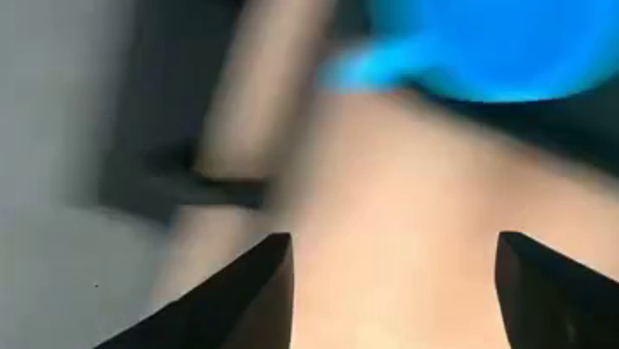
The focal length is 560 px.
depth reading for the spot at pixel <552, 339> = 3 inches
the spot at pixel <222, 195> depth beyond the spot at pixel <267, 306> = 9 inches
depth of the spot at pixel <214, 141> = 12 inches
distance between the spot at pixel <559, 40> and the spot at pixel <492, 202> = 5 inches
farthest of the spot at pixel <559, 40> and the spot at pixel <492, 202> = The spot at pixel <492, 202>
the spot at pixel <523, 119> distance to camera = 11 inches
straight-line distance the spot at pixel <523, 119> to the spot at pixel <267, 306> = 9 inches
